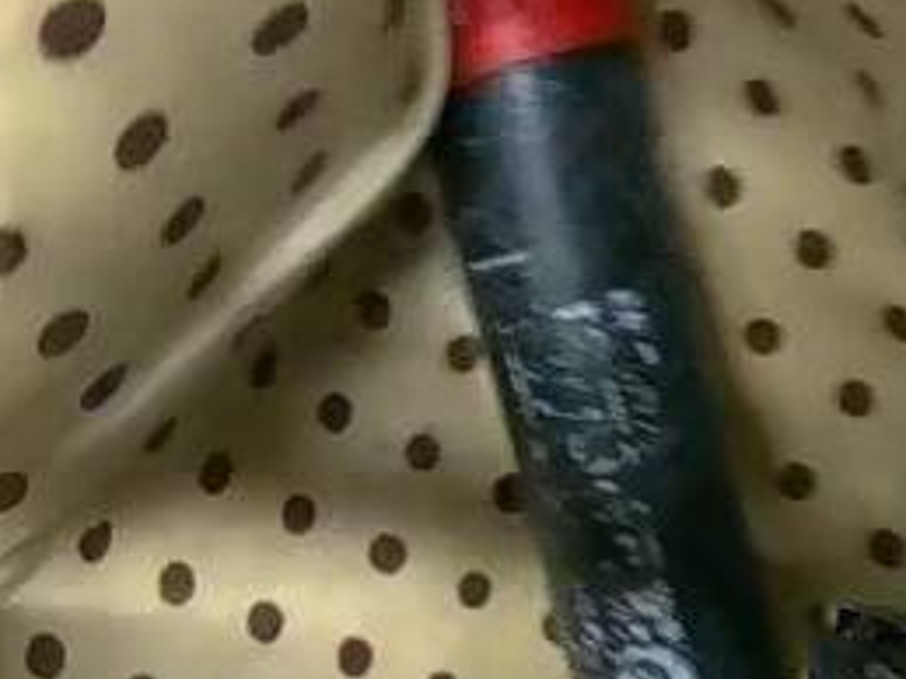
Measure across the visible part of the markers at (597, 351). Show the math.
True size ≈ 1.6 cm
Endpoints: (493, 376), (708, 326)
Size in the image = √((708 − 493)² + (376 − 326)²) = 221 px
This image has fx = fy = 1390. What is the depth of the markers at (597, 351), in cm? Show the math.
Depth = focal length × true size ÷ size in the image = 1390 × 1.6 ÷ 221 = 10.1 cm
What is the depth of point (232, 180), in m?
0.087
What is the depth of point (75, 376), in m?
0.093
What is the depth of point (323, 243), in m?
0.101
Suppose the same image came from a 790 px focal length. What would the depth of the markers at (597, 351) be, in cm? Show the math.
Depth = focal length × true size ÷ size in the image = 790 × 1.6 ÷ 221 = 5.7 cm
